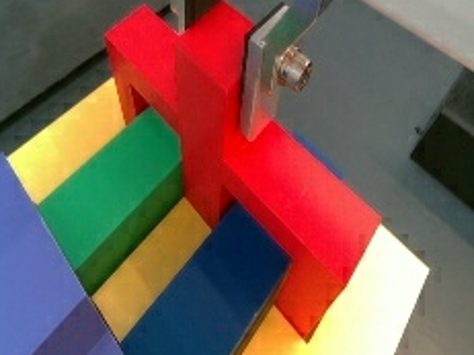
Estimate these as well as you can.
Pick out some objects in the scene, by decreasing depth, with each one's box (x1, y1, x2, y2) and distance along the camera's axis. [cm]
1. black block: [412, 70, 474, 207], 27.1 cm
2. yellow board: [8, 80, 125, 203], 21.7 cm
3. green block: [39, 109, 183, 293], 17.1 cm

